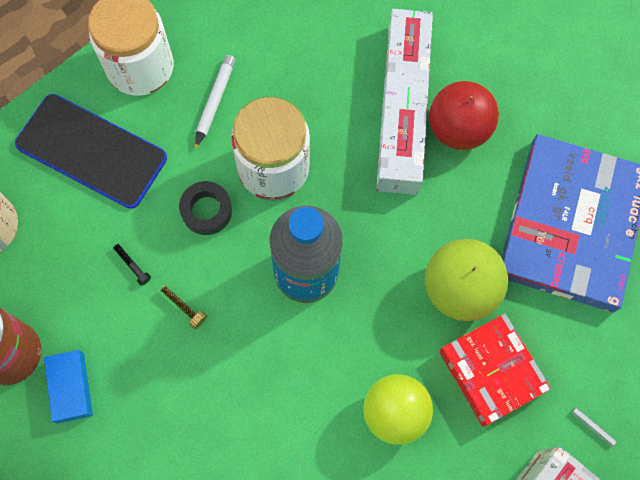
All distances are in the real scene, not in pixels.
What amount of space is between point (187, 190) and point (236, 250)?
82 mm

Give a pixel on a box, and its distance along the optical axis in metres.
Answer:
(405, 102), 0.903 metres

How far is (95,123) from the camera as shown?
92.5cm

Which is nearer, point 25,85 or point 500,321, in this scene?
point 500,321

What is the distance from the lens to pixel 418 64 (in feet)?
3.006

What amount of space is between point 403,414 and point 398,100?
33.5 centimetres

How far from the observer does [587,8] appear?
0.986 meters

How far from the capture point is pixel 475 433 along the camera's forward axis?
2.761 ft

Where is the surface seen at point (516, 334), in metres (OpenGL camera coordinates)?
(0.197, -0.095, -0.844)

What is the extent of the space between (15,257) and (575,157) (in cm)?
60.5

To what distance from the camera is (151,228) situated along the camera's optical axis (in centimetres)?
89.9

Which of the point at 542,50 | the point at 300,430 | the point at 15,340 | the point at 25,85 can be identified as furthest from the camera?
the point at 25,85

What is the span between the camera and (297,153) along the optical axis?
82.1cm

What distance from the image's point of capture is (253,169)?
83.0 centimetres

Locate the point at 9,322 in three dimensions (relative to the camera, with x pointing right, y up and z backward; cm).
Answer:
(-28.4, -7.5, -76.9)

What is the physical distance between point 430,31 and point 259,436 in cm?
47.2

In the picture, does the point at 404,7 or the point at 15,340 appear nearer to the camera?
the point at 15,340

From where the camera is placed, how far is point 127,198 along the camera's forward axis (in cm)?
90.0

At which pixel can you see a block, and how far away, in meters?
[68, 386], 0.828 meters
